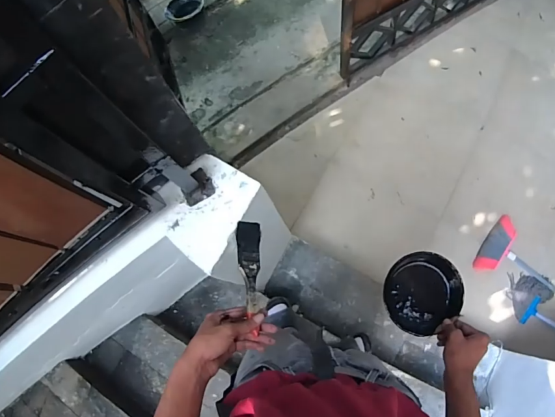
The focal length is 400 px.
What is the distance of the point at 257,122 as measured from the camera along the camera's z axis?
6.781ft

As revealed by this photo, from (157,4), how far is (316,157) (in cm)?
175.0

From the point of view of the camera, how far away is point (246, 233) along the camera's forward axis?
653 millimetres

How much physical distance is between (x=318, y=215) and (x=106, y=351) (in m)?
1.10

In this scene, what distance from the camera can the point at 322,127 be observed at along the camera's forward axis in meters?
1.95

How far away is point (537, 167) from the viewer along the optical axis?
1.75 meters

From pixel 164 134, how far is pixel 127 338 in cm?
90.1

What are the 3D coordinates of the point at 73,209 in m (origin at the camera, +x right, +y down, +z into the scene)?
(-0.401, 0.003, 0.715)

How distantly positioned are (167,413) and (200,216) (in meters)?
0.55

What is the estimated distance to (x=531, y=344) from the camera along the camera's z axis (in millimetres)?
1495

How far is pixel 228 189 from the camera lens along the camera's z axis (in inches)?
37.22

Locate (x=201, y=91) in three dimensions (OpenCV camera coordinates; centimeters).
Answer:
(-44.4, -66.6, 220.7)

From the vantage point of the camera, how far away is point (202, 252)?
91.2 cm

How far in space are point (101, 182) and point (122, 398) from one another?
88.9cm

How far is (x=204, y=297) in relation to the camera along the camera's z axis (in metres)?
1.49

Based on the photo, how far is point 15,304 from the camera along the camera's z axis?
2.588 feet

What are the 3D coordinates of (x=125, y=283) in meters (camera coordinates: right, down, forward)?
(-0.430, 0.209, 1.057)

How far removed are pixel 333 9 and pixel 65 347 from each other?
225.2 centimetres
